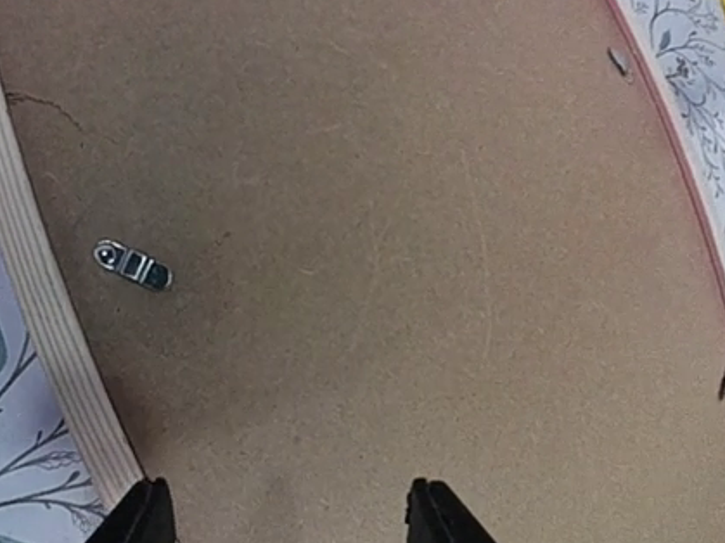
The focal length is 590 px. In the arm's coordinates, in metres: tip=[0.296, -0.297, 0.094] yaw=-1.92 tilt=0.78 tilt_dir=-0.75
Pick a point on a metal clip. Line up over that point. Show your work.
Metal clip: at (130, 263)
Spot straight below the gripper: (197, 448)
Error right in the picture ~ -0.022 m
Error up in the picture ~ 0.054 m
Picture right, in the arm's axes = (cos(yaw), sin(yaw)) = (cos(-1.92), sin(-1.92)) = (-0.342, -0.940)
Picture up, in the arm's axes = (-sin(yaw), cos(yaw)) = (0.940, -0.342)
Move = error right * picture right + error up * picture up = -0.022 * (-0.342, -0.940) + 0.054 * (0.940, -0.342) = (0.058, 0.002) m
New position = tip + move = (0.296, -0.297) + (0.058, 0.002) = (0.354, -0.295) m
Length of the move = sqrt(0.058**2 + 0.002**2) = 0.058 m
Lined up already (within 0.02 m)? 0.058 >= 0.02, so no
